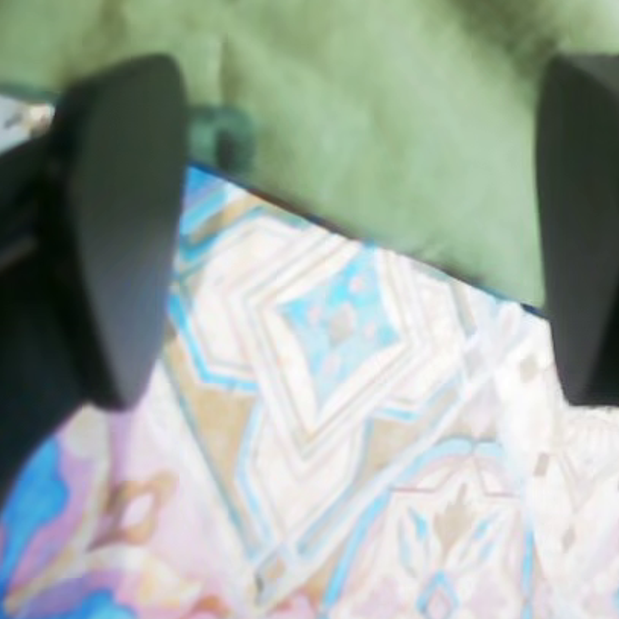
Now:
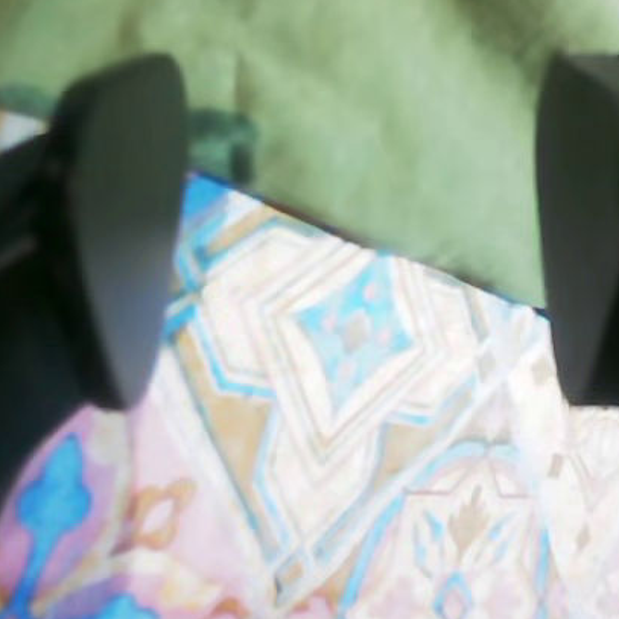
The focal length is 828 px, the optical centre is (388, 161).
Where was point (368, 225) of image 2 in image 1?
[356, 216]
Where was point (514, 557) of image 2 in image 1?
[499, 556]
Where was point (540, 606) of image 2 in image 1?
[525, 606]
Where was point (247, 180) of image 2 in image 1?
[233, 168]
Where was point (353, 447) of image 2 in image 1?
[337, 443]
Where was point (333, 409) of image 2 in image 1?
[318, 404]
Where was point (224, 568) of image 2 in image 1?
[204, 564]
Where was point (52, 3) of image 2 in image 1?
out of view
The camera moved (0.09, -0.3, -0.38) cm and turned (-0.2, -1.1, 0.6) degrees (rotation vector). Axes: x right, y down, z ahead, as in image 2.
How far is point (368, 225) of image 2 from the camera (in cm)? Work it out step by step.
Same point in image 1: (356, 216)
Lens distortion: small
With the camera's turn undone = (356, 216) rotated by (0.2, 1.1, -0.6) degrees = (372, 213)
Parallax in y = 213 - 225 = -12 px
Pixels from centre = 213 - 161 = 52 px
Depth = (focal length * move down - pixels from centre * move ahead) / parallax = (828 * (-0.3) - 52 * (-0.38)) / (-12) = (-248.4 - (-19.76)) / (-12) = -228.64 / (-12) = 19.1 cm
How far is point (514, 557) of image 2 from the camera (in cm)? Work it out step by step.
Same point in image 1: (499, 556)
Lens distortion: small
With the camera's turn undone = (499, 556) rotated by (0.2, 1.1, -0.6) degrees = (519, 552)
Parallax in x = 519 - 514 = 5 px, too small to triangulate
Depth by eye: about 24.7 cm
